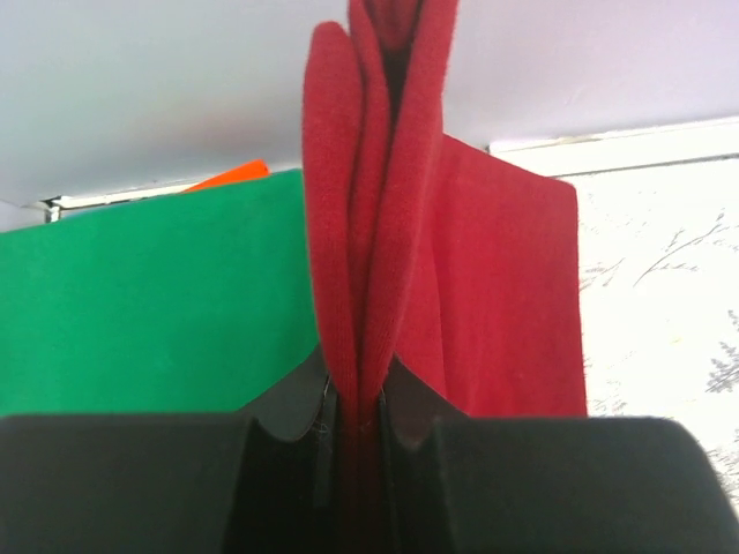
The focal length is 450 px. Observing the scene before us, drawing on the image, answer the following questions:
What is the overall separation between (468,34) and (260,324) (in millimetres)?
182

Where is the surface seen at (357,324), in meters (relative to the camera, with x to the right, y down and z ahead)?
(-0.001, 0.009, 0.096)

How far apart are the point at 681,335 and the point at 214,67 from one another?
30.4 centimetres

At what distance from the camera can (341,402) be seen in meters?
0.093

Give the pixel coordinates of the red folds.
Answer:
(372,231)

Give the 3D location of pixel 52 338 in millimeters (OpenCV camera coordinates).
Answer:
(-200, 37, 292)

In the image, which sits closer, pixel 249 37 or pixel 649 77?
pixel 249 37

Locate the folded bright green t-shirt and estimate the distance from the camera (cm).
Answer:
(151,300), 27.6 cm

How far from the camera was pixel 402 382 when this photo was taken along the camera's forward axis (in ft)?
0.312

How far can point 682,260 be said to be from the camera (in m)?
0.279

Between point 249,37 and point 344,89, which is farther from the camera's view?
point 249,37

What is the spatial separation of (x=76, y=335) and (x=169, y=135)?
140 millimetres

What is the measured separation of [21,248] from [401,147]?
32.5cm

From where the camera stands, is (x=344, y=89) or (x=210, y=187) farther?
(x=210, y=187)

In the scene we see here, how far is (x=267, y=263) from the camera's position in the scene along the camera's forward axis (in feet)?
0.865

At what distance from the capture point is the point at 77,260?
0.299 meters

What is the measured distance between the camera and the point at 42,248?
310mm

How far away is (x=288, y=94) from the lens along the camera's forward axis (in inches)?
9.61

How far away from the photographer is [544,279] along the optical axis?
260mm
